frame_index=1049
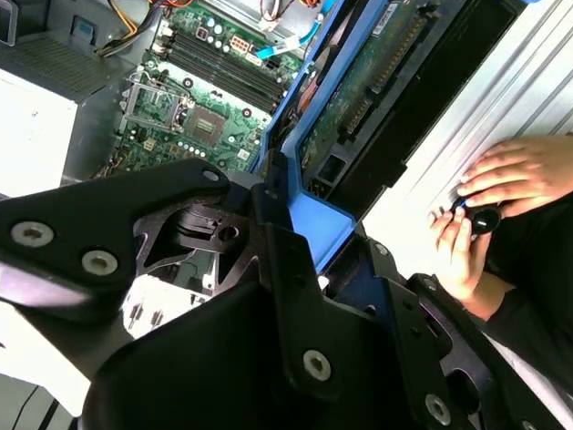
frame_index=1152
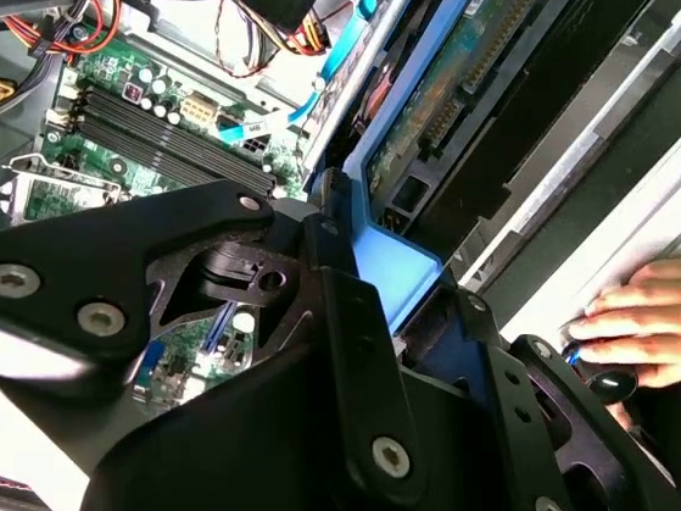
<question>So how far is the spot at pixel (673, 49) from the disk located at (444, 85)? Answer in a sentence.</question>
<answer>The distance of the spot at pixel (673, 49) from the disk located at (444, 85) is about 9 centimetres.</answer>
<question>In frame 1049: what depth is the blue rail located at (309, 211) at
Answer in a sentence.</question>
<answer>Looking through the camera, the blue rail located at (309, 211) is about 13 centimetres away.</answer>
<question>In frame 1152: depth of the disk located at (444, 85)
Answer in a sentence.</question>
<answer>The estimated depth of the disk located at (444, 85) from the camera is 13 centimetres.</answer>
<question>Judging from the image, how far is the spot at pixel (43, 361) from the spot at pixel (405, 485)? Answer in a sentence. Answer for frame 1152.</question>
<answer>The straight-line distance between the spot at pixel (43, 361) and the spot at pixel (405, 485) is 5 centimetres.</answer>
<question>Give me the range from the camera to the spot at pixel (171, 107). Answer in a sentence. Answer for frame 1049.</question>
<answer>The scene depth at the spot at pixel (171, 107) is 42 centimetres.</answer>
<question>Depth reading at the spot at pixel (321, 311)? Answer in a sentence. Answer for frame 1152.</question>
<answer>The spot at pixel (321, 311) lies at roughly 9 centimetres from the camera.</answer>
